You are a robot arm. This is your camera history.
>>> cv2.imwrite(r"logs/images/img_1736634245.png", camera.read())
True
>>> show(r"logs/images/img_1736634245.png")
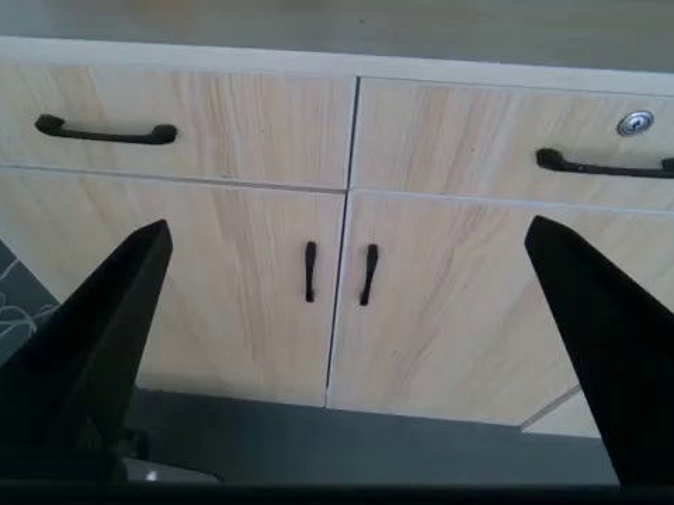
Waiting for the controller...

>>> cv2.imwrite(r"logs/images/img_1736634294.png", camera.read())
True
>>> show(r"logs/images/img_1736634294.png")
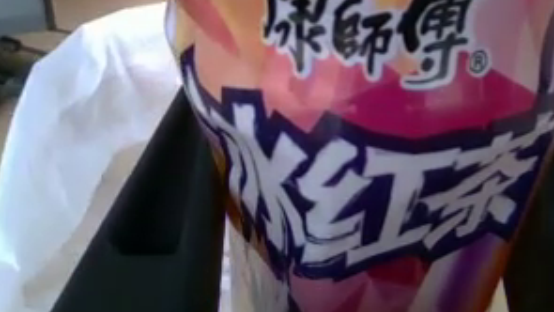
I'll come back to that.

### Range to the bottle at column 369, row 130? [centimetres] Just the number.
6.9

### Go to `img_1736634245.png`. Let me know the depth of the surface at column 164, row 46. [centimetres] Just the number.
33.2

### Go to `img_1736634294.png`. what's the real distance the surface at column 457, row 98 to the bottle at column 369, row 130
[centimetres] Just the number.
1.0

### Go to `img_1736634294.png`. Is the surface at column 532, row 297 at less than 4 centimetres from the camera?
Nope.

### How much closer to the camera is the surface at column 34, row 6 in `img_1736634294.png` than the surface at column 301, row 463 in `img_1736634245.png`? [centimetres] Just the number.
53.2

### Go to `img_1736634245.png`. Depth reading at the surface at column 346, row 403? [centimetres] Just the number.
113.0

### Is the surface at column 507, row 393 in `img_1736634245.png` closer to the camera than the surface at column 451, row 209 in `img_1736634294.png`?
Nope.

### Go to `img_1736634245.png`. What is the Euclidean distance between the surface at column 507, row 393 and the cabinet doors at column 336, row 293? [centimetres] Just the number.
54.2

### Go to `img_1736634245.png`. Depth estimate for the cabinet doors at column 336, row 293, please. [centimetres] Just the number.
65.2

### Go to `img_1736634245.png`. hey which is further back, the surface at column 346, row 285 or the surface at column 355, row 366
surface at column 355, row 366

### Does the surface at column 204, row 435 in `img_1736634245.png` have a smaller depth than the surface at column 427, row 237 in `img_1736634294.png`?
Nope.

